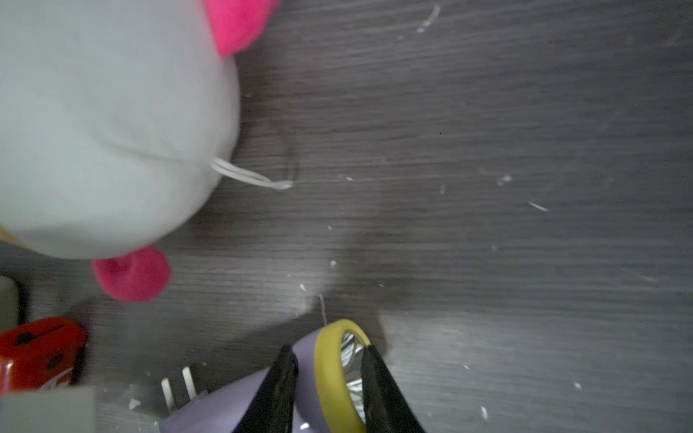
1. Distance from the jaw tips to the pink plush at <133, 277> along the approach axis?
1.7 cm
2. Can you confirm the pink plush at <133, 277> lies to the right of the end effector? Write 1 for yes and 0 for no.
0
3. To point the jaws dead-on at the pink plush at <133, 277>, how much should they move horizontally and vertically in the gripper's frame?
8.4 cm left, 2.3 cm up
